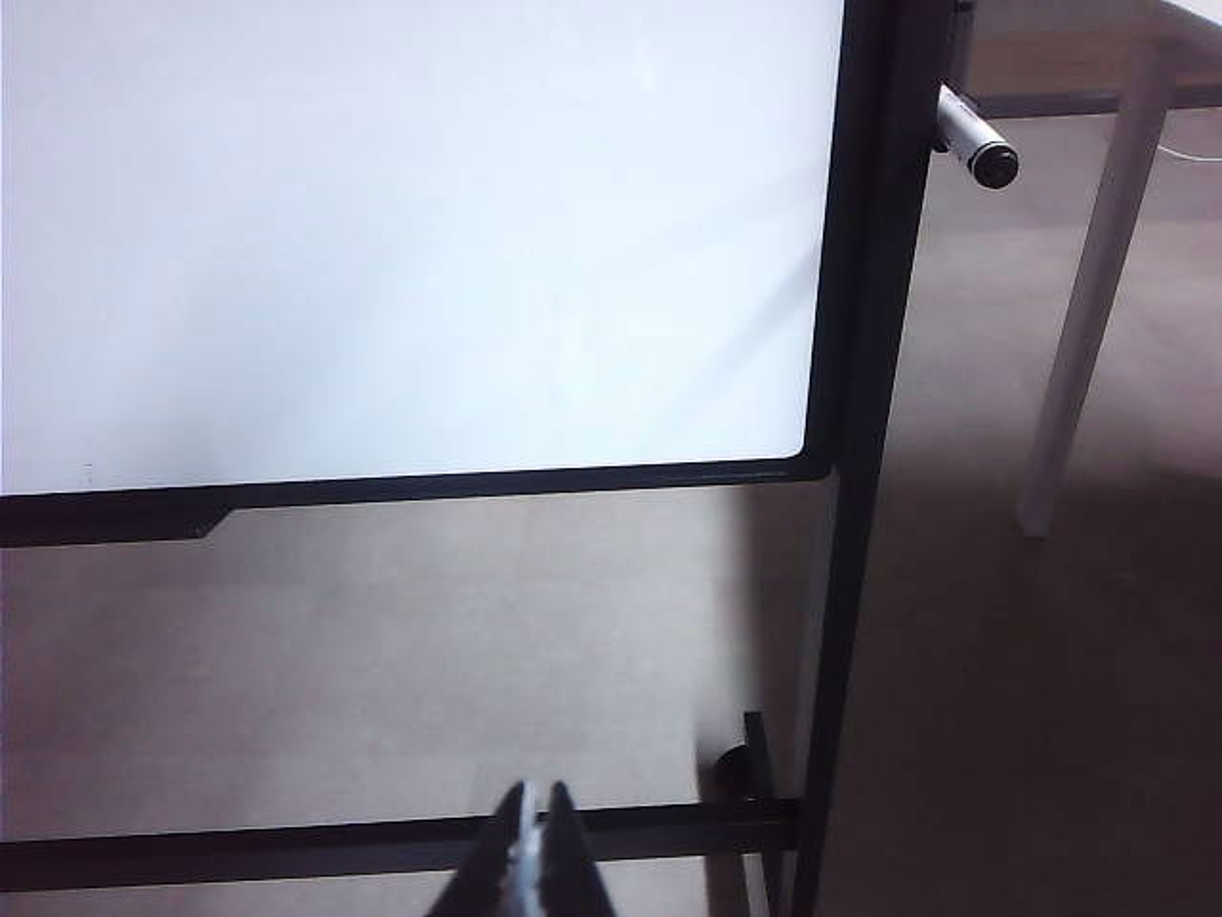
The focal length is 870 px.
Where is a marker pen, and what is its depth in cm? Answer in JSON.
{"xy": [974, 144], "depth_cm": 33.8}
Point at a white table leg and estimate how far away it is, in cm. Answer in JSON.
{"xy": [1093, 287], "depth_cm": 118.4}
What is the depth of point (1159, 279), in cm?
204.4
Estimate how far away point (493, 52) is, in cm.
34.0
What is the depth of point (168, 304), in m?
0.403
